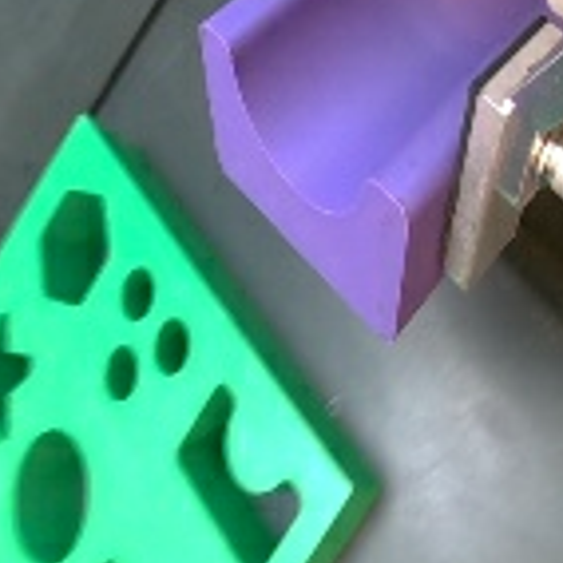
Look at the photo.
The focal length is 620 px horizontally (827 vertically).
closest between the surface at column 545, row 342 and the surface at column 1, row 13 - the surface at column 545, row 342
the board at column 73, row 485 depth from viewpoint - 38 cm
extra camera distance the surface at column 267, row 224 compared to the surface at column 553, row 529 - 9 cm
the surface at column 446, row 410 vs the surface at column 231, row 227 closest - the surface at column 446, row 410
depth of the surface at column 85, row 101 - 42 cm
